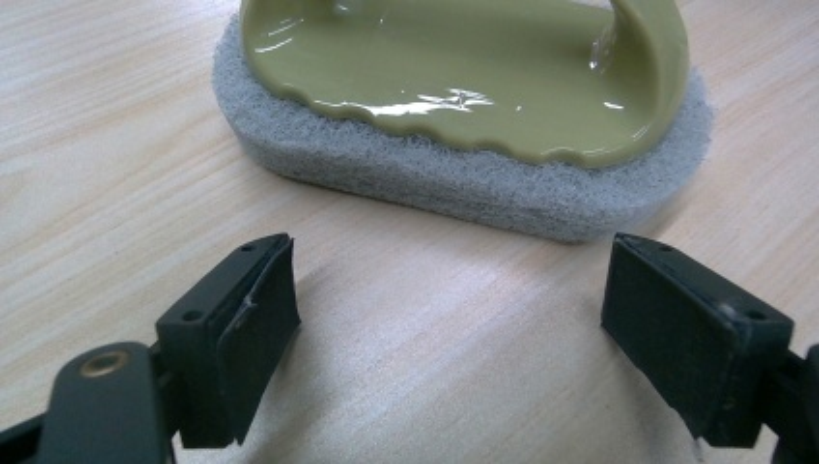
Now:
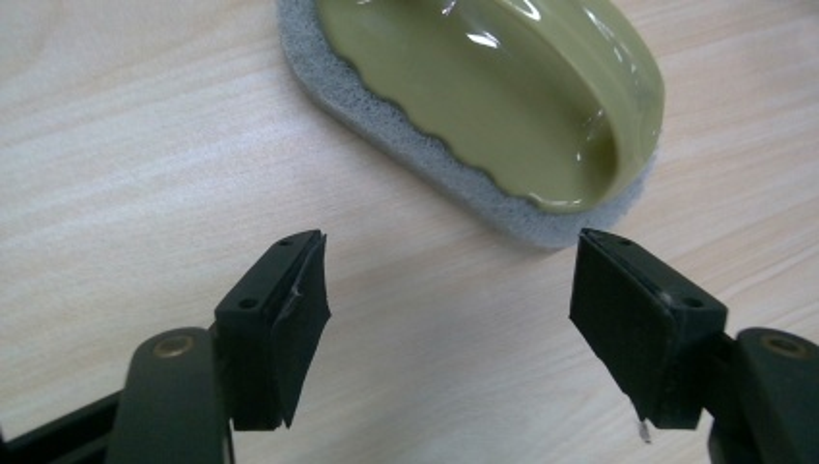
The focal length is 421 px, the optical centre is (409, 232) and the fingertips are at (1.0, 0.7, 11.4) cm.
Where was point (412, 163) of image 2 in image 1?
[400, 173]
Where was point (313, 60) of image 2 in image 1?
[257, 111]
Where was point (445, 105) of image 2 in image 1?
[411, 91]
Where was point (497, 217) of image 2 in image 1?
[536, 195]
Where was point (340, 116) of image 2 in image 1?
[304, 161]
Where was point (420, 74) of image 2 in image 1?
[371, 73]
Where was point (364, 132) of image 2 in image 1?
[334, 166]
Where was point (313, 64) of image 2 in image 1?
[257, 114]
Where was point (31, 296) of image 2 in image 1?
out of view
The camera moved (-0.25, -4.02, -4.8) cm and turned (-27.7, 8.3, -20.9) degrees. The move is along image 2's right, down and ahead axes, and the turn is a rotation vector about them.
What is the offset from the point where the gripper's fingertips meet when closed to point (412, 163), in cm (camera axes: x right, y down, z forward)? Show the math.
Match in image 1: (400, 173)
Lens distortion: small
Corrected for the turn = (400, 173) rotated by (27.7, -8.3, 20.9) degrees = (400, -79)
Shift in y = -79 - 163 = -242 px
Pixels from centre = -79 - 232 = -311 px
Depth = (focal length * move down - pixels from centre * move ahead) / shift = (421 * (-4.02) - (-311) * (-4.8)) / (-242) = (-1692.42 - 1492.8) / (-242) = -3185.22 / (-242) = 13.2 cm
Right of the camera = (x - centre x) * depth / focal length = (412 - 409) * 13.2 / 421 = 0.1 cm
Down from the camera = (y - centre y) * depth / focal length = (163 - 232) * 13.2 / 421 = -2.2 cm
From the fingertips = (right, down, depth) - fingertips = (0.1, -2.2, 13.2) - (1.0, 0.7, 11.4) = (-0.9, -2.9, 1.8) cm
Would closing now pinch that exact spot? no
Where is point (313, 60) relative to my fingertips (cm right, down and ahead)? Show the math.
Match in image 1: (257, 111)
Lens distortion: small
Corrected for the turn = (257, 111) rotated by (27.7, -8.3, 20.9) degrees = (236, -284)
Shift in y = -284 - 60 = -344 px
Pixels from centre = -284 - 232 = -516 px
Depth = (focal length * move down - pixels from centre * move ahead) / shift = (421 * (-4.02) - (-516) * (-4.8)) / (-344) = (-1692.42 - 2476.8) / (-344) = -4169.22 / (-344) = 12.1 cm
Right of the camera = (x - centre x) * depth / focal length = (313 - 409) * 12.1 / 421 = -2.8 cm
Down from the camera = (y - centre y) * depth / focal length = (60 - 232) * 12.1 / 421 = -4.9 cm
From the fingertips = (right, down, depth) - fingertips = (-2.8, -4.9, 12.1) - (1.0, 0.7, 11.4) = (-3.8, -5.6, 0.7) cm
Would closing now pinch that exact spot? no
